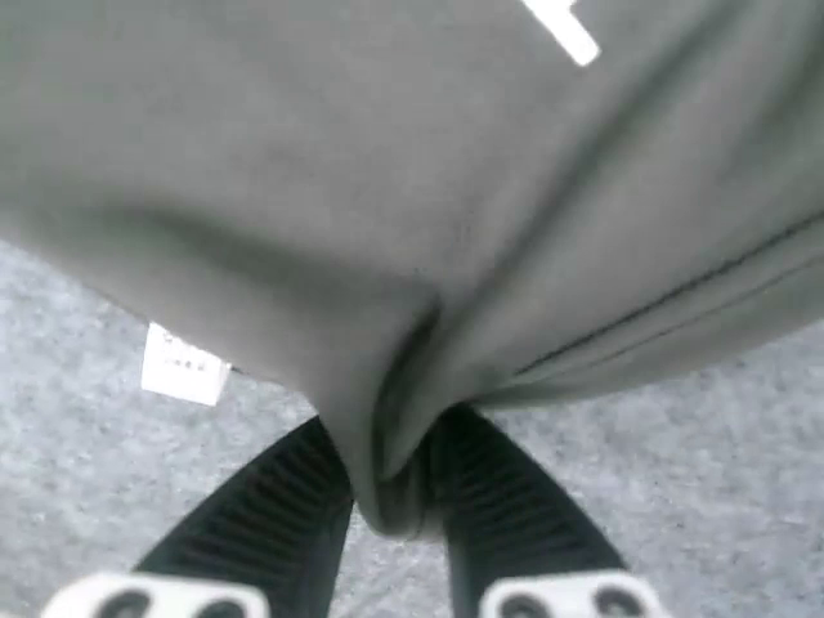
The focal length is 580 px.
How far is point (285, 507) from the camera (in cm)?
9.4
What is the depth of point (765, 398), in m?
0.108
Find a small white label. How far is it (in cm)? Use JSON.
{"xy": [178, 370], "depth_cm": 11.6}
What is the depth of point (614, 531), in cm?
12.9
